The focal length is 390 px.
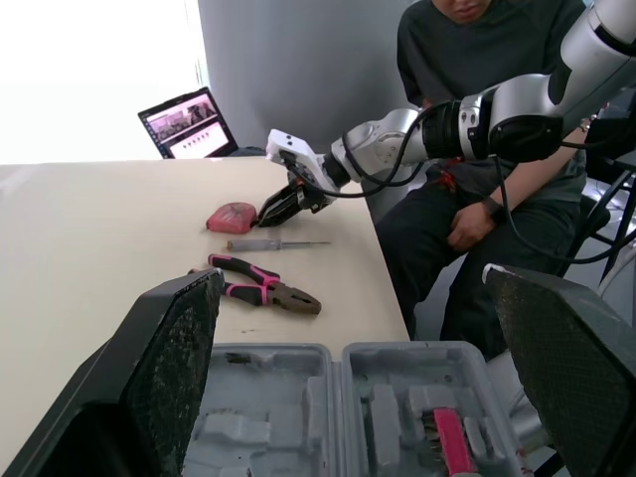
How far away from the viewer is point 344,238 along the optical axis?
49.6cm

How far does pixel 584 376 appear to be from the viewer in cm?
6.7

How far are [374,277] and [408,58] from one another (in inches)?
29.10

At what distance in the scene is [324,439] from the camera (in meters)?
0.270

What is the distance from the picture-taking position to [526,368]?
0.282 feet

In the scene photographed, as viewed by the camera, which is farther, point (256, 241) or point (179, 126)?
point (179, 126)

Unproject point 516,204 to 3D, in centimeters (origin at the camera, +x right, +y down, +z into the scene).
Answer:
(43.5, -9.1, 87.6)

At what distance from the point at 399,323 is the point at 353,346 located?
7.1cm

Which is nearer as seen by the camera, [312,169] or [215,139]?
[312,169]

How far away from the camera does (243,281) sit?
427mm

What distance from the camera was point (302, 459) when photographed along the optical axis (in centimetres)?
26.6

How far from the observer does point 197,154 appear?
1.030 m

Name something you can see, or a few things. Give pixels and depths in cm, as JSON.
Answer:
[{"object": "laptop", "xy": [185, 123], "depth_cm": 99.2}, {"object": "seated person", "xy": [542, 187], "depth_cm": 87.1}]

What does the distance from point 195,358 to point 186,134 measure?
39.83 inches

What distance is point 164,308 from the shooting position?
0.232 feet

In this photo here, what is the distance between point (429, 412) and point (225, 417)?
14.9 centimetres

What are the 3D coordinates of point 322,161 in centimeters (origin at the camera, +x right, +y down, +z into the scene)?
(0.2, -10.1, 47.7)

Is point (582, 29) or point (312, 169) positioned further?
point (312, 169)
